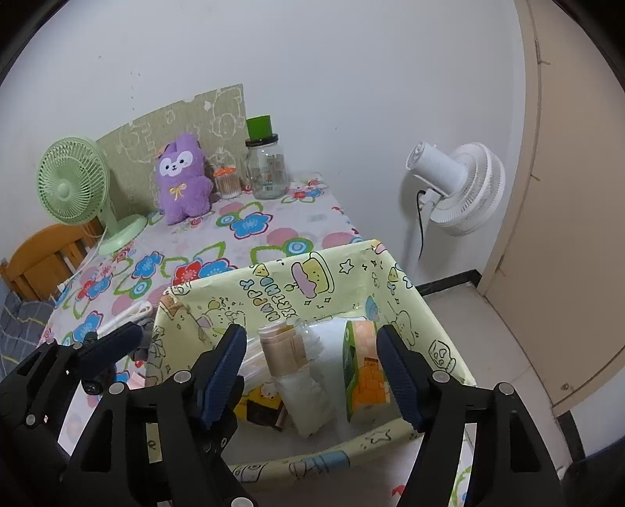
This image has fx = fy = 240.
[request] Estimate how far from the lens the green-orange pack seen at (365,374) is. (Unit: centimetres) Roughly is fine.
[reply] roughly 15 cm
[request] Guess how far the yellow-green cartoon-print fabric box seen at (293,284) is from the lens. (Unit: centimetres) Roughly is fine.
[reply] roughly 20 cm
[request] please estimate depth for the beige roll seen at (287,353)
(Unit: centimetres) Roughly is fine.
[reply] roughly 16 cm
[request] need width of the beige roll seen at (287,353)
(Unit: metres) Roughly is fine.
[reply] roughly 0.03 m
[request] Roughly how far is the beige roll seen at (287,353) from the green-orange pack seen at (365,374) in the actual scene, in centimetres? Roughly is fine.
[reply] roughly 6 cm
